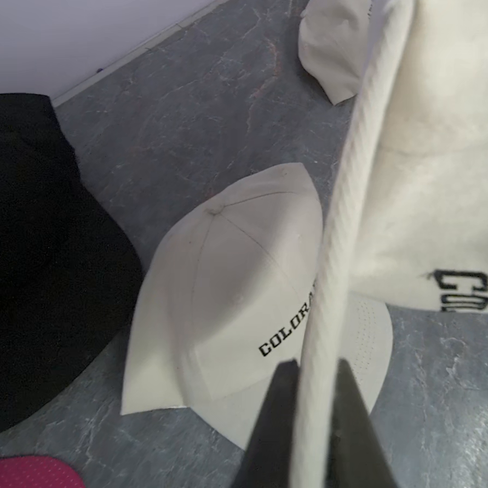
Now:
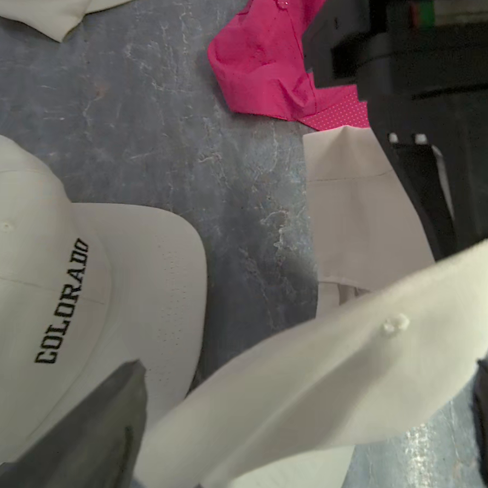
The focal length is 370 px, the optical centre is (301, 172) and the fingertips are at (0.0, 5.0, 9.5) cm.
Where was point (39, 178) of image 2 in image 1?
[317, 211]
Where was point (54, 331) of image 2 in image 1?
[281, 335]
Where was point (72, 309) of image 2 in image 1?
[297, 324]
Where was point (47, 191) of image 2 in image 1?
[319, 223]
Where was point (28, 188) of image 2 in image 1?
[314, 217]
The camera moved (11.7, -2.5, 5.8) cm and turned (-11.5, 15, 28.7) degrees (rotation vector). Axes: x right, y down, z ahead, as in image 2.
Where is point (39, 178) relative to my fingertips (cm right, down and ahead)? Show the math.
In image 1: (317, 211)
Lens distortion: small
Corrected for the turn = (317, 211) rotated by (11.5, -15, -28.7) degrees = (221, 151)
Parallax in x = 221 - 39 = 182 px
Pixels from centre = 221 - 301 = -80 px
Depth = (focal length * move right - pixels from centre * move ahead) / parallax = (370 * 11.7 - (-80) * 5.8) / 182 = (4329 - (-464)) / 182 = 4793 / 182 = 26.3 cm
Right of the camera = (x - centre x) * depth / focal length = (39 - 301) * 26.3 / 370 = -18.6 cm
Down from the camera = (y - centre y) * depth / focal length = (178 - 172) * 26.3 / 370 = 0.4 cm
From the fingertips = (right, down, depth) - fingertips = (-18.6, 0.4, 26.3) - (0.0, 5.0, 9.5) = (-18.6, -4.6, 16.8) cm
Between the fingers? no
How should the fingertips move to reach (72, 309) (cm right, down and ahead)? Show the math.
In image 1: (297, 324)
Lens distortion: small
Corrected for the turn = (297, 324) rotated by (11.5, -15, -28.7) degrees = (258, 254)
Parallax in x = 258 - 72 = 186 px
Pixels from centre = 258 - 301 = -43 px
Depth = (focal length * move right - pixels from centre * move ahead) / parallax = (370 * 11.7 - (-43) * 5.8) / 186 = (4329 - (-249.4)) / 186 = 4578.4 / 186 = 24.6 cm
Right of the camera ≈ -15.3 cm
Down from the camera ≈ 8.6 cm
From the fingertips = (right, down, depth) - fingertips = (-15.3, 8.6, 24.6) - (0.0, 5.0, 9.5) = (-15.3, 3.6, 15.1) cm
Between the fingers? no
